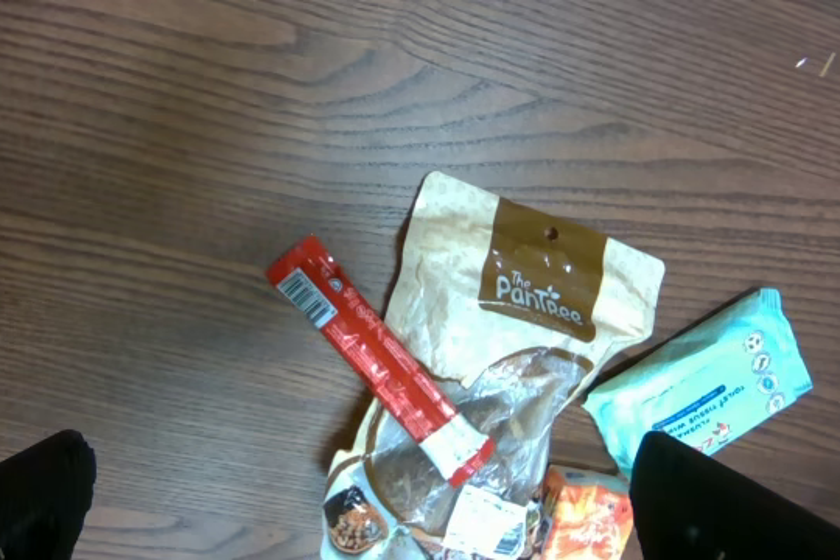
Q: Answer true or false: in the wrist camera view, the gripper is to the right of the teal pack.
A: False.
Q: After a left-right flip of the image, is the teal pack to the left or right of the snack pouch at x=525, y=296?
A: Left.
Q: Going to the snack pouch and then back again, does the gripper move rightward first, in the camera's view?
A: Yes.
